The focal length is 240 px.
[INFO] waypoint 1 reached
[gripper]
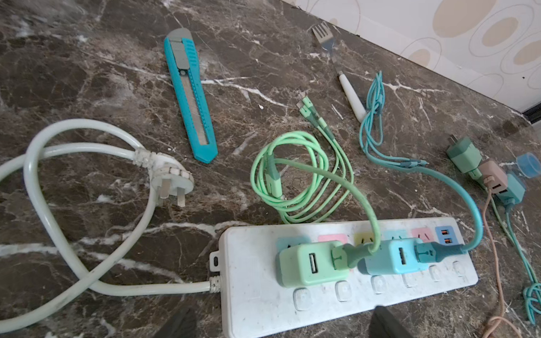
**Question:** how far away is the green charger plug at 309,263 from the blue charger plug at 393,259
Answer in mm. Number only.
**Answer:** 78

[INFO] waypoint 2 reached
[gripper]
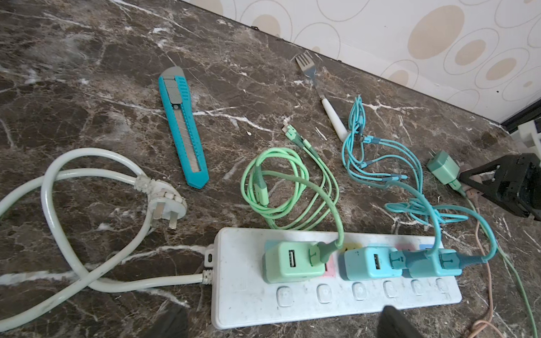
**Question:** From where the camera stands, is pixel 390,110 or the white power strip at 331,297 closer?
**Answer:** white power strip at 331,297

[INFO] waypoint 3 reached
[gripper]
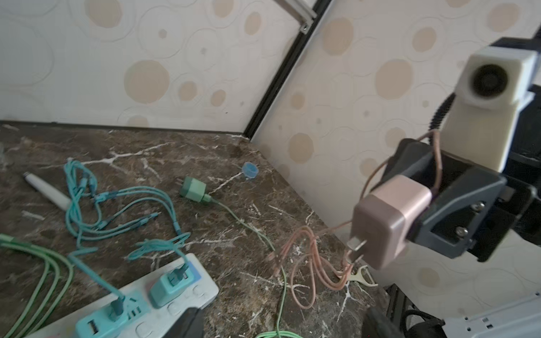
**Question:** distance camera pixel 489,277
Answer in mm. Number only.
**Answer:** 602

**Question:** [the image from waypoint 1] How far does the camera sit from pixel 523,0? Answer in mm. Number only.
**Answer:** 445

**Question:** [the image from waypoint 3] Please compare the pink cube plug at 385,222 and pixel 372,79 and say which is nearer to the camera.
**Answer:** pink cube plug at 385,222

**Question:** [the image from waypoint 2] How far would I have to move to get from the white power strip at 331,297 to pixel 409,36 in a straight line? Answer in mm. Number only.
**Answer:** 524

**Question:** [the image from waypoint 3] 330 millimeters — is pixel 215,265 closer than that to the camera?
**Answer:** No

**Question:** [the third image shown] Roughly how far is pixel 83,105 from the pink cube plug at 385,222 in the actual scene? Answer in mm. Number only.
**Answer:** 629

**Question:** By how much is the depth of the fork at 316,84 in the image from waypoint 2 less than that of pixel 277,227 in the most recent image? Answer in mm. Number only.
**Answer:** 183

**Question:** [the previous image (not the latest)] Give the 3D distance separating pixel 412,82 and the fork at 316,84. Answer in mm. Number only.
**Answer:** 315

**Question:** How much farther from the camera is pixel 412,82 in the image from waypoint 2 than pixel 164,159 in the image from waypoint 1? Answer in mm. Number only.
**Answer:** 386

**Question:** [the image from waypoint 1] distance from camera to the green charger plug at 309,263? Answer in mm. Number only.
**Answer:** 159

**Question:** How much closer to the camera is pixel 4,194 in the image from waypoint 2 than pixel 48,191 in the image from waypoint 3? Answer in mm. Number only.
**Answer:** 162

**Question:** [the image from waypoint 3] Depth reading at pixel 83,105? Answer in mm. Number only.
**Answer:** 534

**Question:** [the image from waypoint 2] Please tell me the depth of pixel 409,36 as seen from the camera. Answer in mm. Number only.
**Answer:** 506

